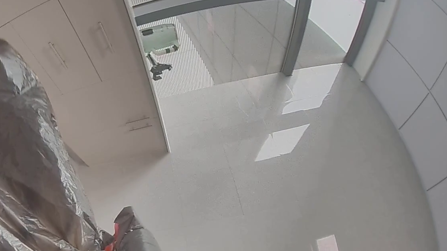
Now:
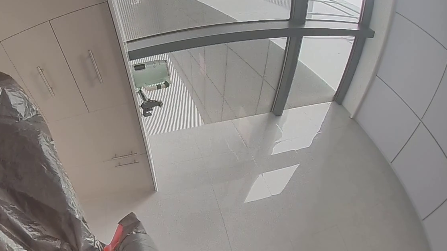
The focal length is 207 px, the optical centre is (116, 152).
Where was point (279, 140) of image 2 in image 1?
[289, 100]
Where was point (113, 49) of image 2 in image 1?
[122, 18]
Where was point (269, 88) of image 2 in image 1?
[279, 48]
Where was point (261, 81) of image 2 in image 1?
[271, 40]
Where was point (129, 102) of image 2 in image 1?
[140, 69]
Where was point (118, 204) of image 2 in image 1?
[133, 167]
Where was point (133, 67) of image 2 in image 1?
[141, 32]
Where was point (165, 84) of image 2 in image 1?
[174, 47]
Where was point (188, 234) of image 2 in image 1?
[200, 192]
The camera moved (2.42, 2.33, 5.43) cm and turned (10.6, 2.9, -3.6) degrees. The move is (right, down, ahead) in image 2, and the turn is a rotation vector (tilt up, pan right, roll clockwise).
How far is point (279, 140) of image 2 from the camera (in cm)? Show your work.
Match in image 1: (289, 100)
Lens distortion: too large to triangulate
Depth by eye ~ 147.7 cm
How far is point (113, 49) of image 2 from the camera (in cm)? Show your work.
Match in image 1: (122, 18)
Lens distortion: too large to triangulate
Depth by eye ~ 74.1 cm
